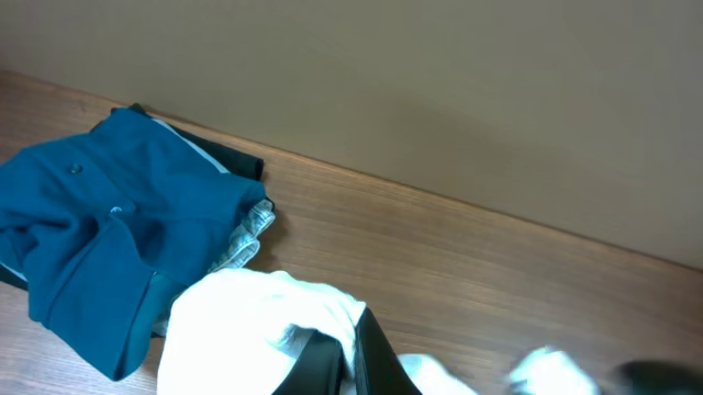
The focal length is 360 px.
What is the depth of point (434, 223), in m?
0.580
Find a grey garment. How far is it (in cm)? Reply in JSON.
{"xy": [247, 237], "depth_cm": 42.1}
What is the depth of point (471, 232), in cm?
58.9
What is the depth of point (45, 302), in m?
0.315
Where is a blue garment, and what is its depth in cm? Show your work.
Location: (99, 229)
Edge pixels: (31, 317), (171, 132)
Size in pixels = √((171 - 31)² + (317 - 132)²) = 232 px
Physical size ≈ 24.5 cm
Distance from the camera = focal length · physical size / size in pixels = 360 · 24.5 / 232 = 38.0 cm
